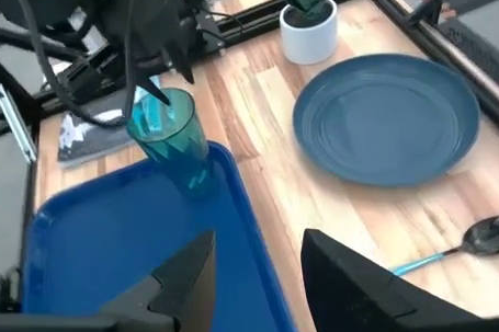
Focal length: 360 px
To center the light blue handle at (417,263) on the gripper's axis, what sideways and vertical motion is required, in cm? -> 21.9 right and 18.0 down
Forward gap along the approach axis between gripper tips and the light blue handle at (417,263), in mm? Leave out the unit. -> 270
